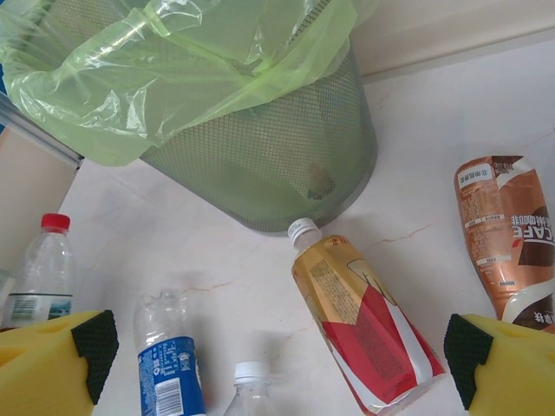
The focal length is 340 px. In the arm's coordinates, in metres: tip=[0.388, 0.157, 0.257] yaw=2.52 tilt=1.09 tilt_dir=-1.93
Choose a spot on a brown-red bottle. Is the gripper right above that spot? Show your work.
Brown-red bottle: pixel (506, 234)
Spot straight below the gripper: (395, 382)
Offset right in the image ≈ 0.094 m
Offset up in the image ≈ 0.095 m
Image right, in the arm's axes = (cos(yaw), sin(yaw)) = (cos(2.52), sin(2.52)) = (-0.813, 0.582)
Image up, in the arm's axes = (-sin(yaw), cos(yaw)) = (-0.582, -0.813)
Move = offset right * image right + offset up * image up = 0.094 * (-0.813, 0.582) + 0.095 * (-0.582, -0.813) = (-0.132, -0.023) m
New position = tip + move = (0.388, 0.157) + (-0.132, -0.023) = (0.256, 0.134) m
Length of the move = sqrt((-0.132)^2 + (-0.023)^2) = 0.134 m
Lined up (within 0.02 m)? 0.134 >= 0.02, so no
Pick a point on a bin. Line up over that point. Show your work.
Bin: pixel (277, 165)
Spot straight below the gripper: (395, 382)
Offset right in the image ≈ -0.056 m
Offset up in the image ≈ 0.159 m
Image right, in the arm's axes = (cos(yaw), sin(yaw)) = (cos(2.52), sin(2.52)) = (-0.813, 0.582)
Image up, in the arm's axes = (-sin(yaw), cos(yaw)) = (-0.582, -0.813)
Move = offset right * image right + offset up * image up = -0.056 * (-0.813, 0.582) + 0.159 * (-0.582, -0.813) = (-0.047, -0.162) m
New position = tip + move = (0.388, 0.157) + (-0.047, -0.162) = (0.341, -0.005) m
Length of the move = sqrt((-0.047)^2 + (-0.162)^2) = 0.169 m
Lined up already (within 0.02 m)? 0.169 >= 0.02, so no
